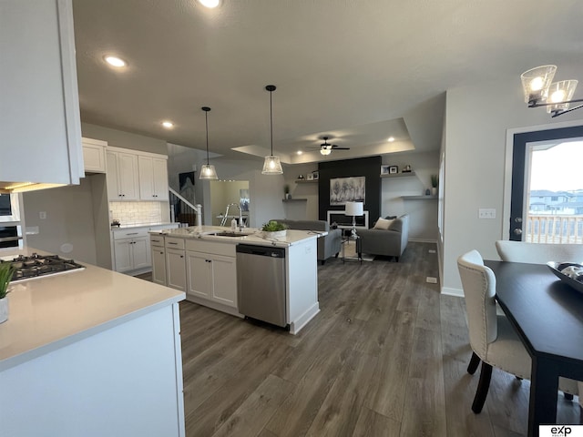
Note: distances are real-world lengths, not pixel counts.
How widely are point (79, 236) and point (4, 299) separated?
13.8ft

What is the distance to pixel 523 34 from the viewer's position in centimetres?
208

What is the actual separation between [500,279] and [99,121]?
5.45 metres

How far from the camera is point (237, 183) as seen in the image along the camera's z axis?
1002cm

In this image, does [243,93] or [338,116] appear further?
[338,116]

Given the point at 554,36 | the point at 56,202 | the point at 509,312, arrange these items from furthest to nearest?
1. the point at 56,202
2. the point at 554,36
3. the point at 509,312

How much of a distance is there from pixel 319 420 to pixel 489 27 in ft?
10.2

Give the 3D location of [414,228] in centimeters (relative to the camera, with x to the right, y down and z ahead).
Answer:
(376, 32, 762)

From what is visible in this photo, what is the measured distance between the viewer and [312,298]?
2779 mm

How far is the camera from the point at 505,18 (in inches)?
74.8

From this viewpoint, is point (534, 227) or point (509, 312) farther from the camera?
point (534, 227)

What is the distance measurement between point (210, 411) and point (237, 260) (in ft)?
4.26

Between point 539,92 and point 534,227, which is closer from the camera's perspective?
point 539,92

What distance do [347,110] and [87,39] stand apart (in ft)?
10.2

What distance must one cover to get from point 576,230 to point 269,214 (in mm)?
7164

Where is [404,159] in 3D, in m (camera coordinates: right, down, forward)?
(3.42, -1.79, 7.56)

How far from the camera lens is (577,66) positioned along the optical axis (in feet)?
8.48

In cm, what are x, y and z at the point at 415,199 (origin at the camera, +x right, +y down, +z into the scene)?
(373, -56, 746)

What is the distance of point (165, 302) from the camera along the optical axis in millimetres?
1058

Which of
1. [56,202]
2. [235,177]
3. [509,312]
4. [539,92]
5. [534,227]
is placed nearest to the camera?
[509,312]

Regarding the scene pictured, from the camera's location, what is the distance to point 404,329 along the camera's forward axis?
2.47 metres

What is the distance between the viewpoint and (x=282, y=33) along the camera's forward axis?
2.03m

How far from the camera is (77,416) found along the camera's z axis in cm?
85
